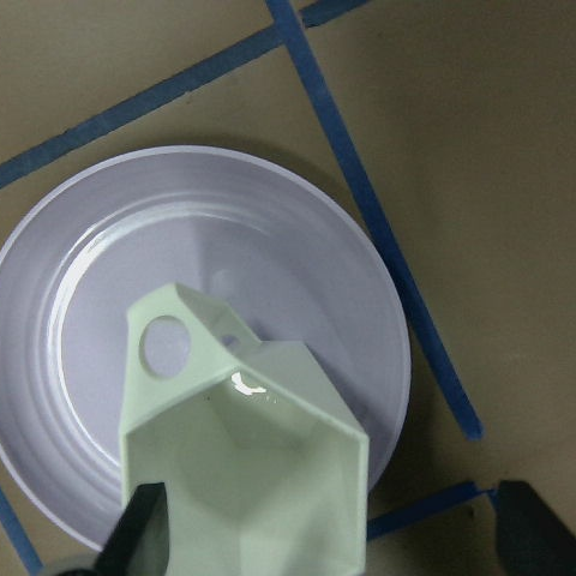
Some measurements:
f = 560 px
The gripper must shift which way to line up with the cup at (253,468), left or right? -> left
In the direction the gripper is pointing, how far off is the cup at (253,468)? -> roughly 0.102 m
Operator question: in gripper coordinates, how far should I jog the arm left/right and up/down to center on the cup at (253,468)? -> left by 0.031 m and down by 0.039 m
